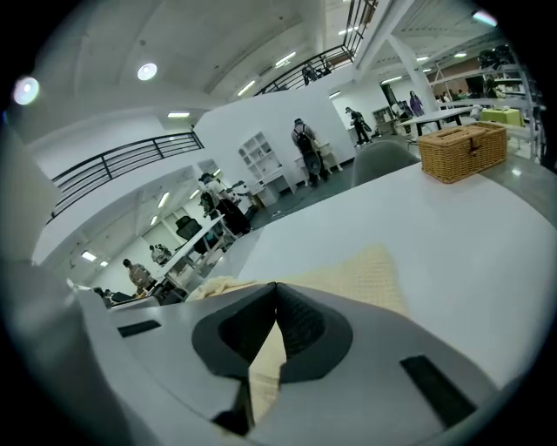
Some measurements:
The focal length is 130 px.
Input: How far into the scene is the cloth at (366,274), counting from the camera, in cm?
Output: 17.8
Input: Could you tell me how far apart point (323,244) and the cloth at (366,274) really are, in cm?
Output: 12.6
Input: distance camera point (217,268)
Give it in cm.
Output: 49.6
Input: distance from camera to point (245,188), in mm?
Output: 3996
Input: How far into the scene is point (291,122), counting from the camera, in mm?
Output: 2957
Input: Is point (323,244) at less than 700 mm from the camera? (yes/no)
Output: yes
